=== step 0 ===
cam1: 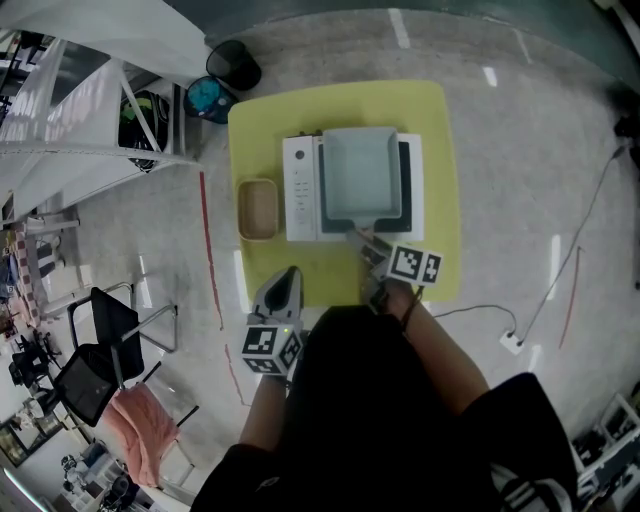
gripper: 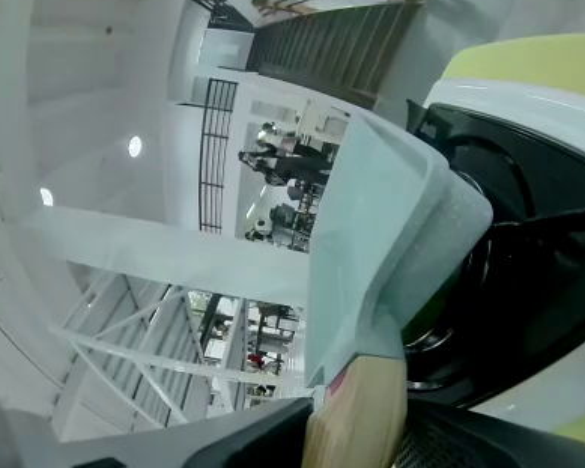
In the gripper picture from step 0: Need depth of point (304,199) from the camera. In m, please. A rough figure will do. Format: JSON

{"answer_m": 5.6}

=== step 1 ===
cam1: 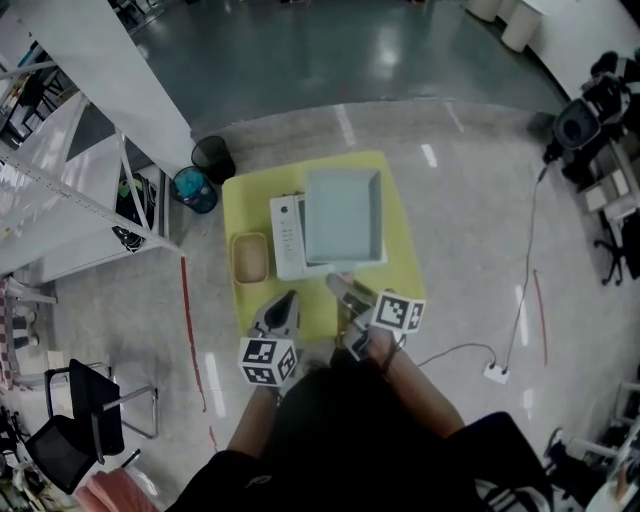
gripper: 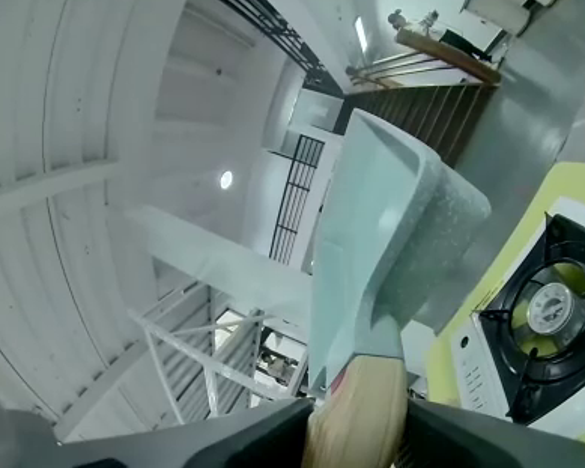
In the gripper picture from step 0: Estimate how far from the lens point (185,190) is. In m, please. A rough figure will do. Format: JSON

{"answer_m": 7.0}

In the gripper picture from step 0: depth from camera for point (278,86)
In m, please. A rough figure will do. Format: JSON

{"answer_m": 2.4}

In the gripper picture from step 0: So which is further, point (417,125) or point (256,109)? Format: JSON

{"answer": "point (256,109)"}

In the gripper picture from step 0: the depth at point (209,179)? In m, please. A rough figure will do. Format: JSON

{"answer_m": 6.8}

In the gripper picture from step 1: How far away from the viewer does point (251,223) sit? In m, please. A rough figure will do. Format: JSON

{"answer_m": 8.0}

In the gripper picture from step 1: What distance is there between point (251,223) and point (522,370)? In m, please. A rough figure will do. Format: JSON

{"answer_m": 8.0}

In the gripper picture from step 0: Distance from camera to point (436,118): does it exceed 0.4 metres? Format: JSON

{"answer": false}

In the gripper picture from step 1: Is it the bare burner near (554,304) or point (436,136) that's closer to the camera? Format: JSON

{"answer": "bare burner near (554,304)"}

